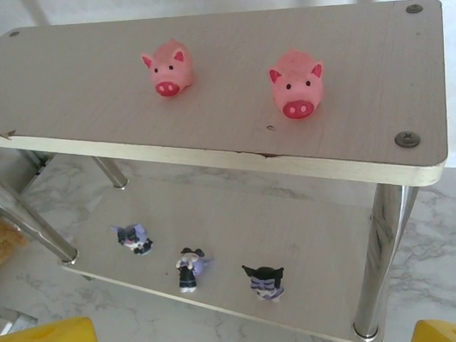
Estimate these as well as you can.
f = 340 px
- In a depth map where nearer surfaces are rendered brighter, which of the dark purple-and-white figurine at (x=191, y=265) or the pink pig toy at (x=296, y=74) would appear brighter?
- the pink pig toy
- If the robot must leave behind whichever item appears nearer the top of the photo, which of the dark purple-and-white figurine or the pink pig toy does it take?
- the dark purple-and-white figurine
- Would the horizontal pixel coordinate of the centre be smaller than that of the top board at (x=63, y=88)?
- no
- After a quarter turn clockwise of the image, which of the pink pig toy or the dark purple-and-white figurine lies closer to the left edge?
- the dark purple-and-white figurine
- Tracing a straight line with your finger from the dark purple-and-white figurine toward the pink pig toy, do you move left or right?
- right
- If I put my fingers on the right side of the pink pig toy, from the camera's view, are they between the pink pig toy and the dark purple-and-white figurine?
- no
